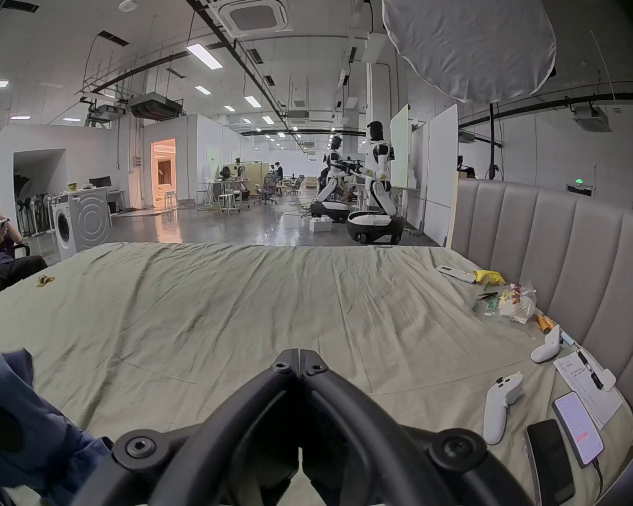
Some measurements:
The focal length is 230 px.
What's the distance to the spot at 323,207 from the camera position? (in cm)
The depth is 397.6 cm.

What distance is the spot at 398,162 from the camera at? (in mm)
About 3629 mm from the camera.

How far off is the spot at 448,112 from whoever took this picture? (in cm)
Approximately 216.6 cm.

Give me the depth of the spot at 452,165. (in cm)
It's roughly 226.7 cm from the lens.

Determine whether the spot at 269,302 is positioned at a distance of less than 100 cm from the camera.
yes

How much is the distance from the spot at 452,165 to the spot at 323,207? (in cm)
Straight line: 226.5 cm.

